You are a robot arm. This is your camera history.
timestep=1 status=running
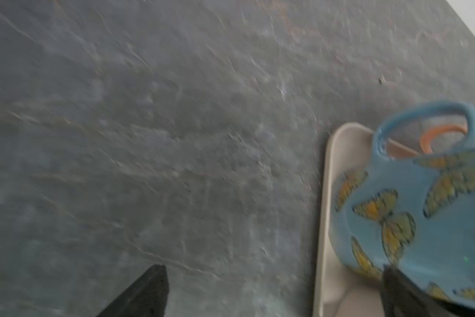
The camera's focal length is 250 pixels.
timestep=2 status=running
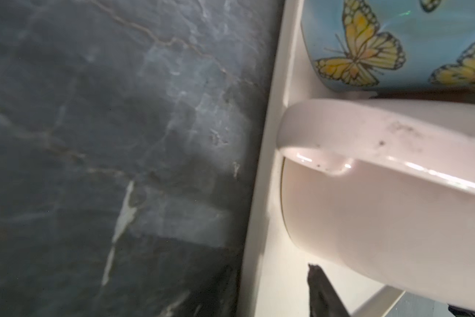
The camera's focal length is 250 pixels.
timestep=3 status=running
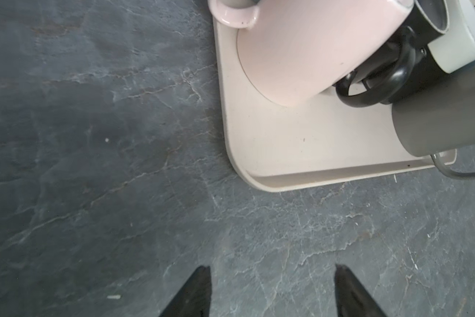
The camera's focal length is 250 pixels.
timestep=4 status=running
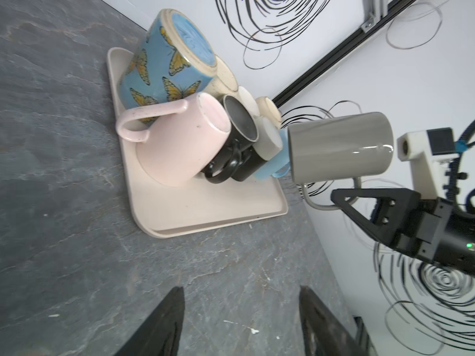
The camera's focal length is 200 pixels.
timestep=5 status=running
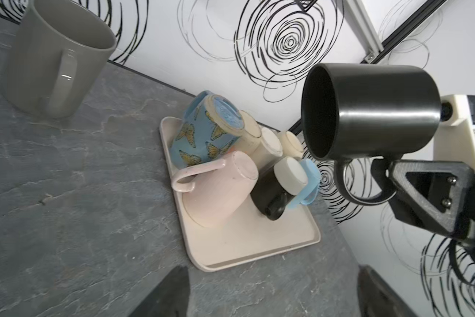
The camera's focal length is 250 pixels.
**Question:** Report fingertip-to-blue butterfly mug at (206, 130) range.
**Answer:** approx. 308mm

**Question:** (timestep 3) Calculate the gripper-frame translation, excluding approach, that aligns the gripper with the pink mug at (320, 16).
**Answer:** 28mm to the right / 83mm up

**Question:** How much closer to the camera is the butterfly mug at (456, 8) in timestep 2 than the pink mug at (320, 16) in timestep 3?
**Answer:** 64mm

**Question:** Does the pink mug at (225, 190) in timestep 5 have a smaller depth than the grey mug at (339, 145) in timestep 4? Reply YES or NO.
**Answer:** NO

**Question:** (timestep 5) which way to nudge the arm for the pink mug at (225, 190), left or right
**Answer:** left

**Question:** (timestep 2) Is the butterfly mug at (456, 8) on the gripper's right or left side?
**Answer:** right

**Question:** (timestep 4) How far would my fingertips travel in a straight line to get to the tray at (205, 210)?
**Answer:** approx. 211mm

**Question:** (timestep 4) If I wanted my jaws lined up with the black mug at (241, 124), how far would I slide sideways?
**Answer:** 3mm to the right

